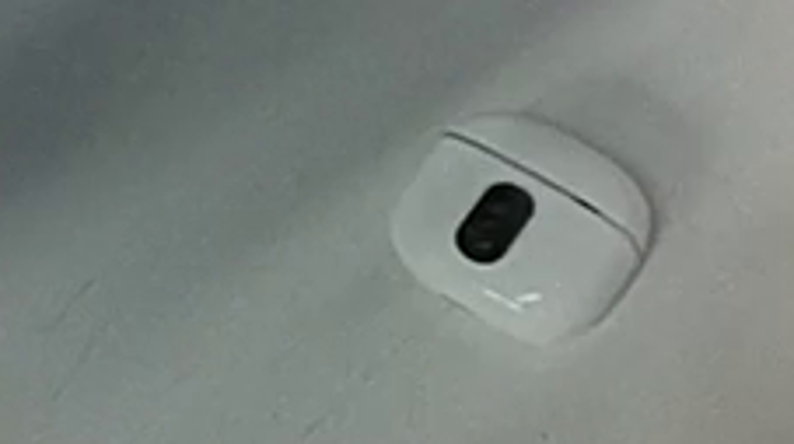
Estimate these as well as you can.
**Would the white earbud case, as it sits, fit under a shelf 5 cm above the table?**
yes

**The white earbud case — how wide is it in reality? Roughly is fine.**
roughly 5 cm

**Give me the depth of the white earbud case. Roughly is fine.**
roughly 25 cm

